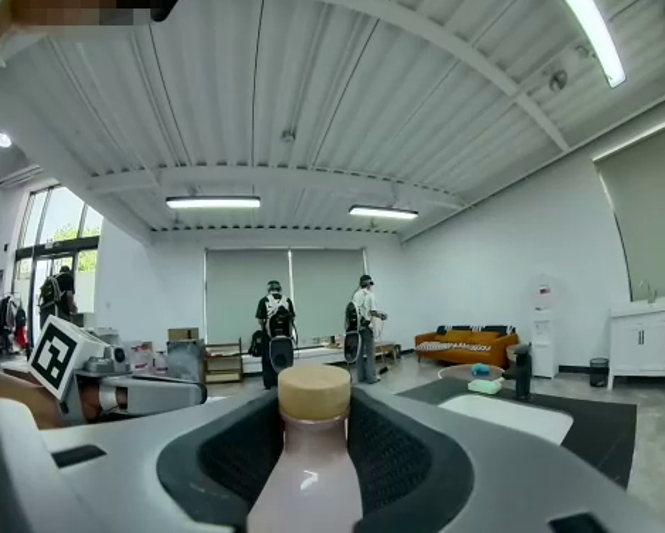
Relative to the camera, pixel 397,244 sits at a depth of 548.6 cm.
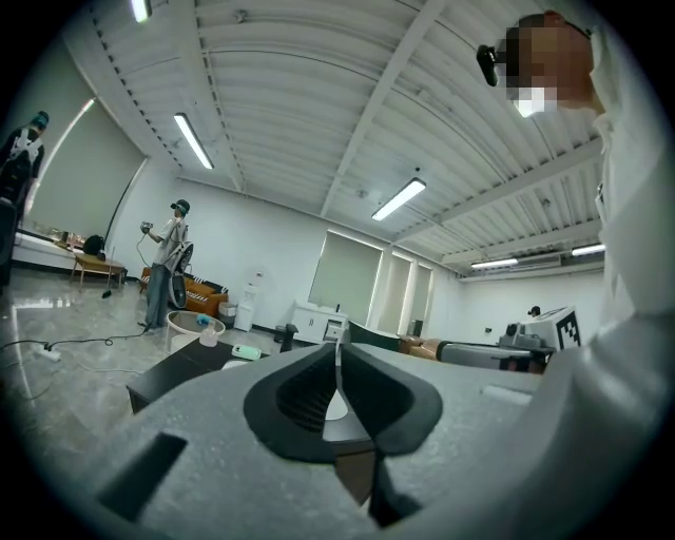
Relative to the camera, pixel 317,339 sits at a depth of 291.2 cm.
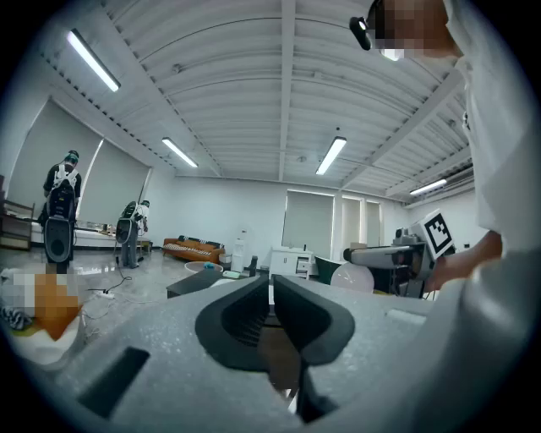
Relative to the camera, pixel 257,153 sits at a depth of 287.4 cm.
